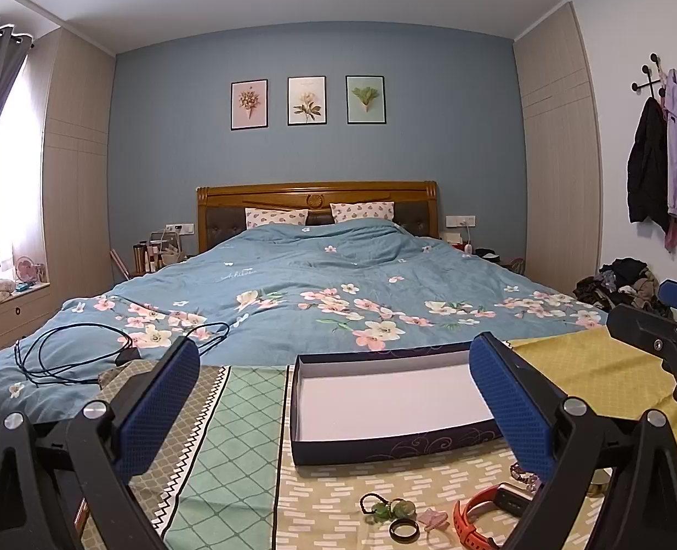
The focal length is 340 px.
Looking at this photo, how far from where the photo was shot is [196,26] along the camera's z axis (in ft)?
6.531

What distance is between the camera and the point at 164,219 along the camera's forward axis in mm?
2461

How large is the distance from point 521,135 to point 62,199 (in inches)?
146.79

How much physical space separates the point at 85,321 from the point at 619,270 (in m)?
2.333

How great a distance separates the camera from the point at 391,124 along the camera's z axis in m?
2.382

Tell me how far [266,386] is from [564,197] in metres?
2.482

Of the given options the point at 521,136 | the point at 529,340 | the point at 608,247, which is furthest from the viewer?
the point at 521,136

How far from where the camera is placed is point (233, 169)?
2407 millimetres

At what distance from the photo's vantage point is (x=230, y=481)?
249 mm

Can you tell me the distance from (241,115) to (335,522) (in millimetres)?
2646

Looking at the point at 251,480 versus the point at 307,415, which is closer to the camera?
the point at 251,480

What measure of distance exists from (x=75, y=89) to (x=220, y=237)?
1.746m

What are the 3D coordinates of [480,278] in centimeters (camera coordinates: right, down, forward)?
(57.5, 2.2, 128.7)

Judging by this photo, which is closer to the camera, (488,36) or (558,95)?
(558,95)

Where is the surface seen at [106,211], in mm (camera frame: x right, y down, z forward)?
(-2020, -500, 2400)

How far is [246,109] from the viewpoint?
2.312 metres

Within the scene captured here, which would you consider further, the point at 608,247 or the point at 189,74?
the point at 189,74

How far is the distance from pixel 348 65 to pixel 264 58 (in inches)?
26.76

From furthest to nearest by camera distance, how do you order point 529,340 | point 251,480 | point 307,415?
point 529,340
point 307,415
point 251,480

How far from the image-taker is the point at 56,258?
1795mm

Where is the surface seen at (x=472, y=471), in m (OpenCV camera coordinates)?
(0.123, 0.185, 0.257)

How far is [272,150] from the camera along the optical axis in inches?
94.07

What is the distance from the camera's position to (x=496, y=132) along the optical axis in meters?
2.419
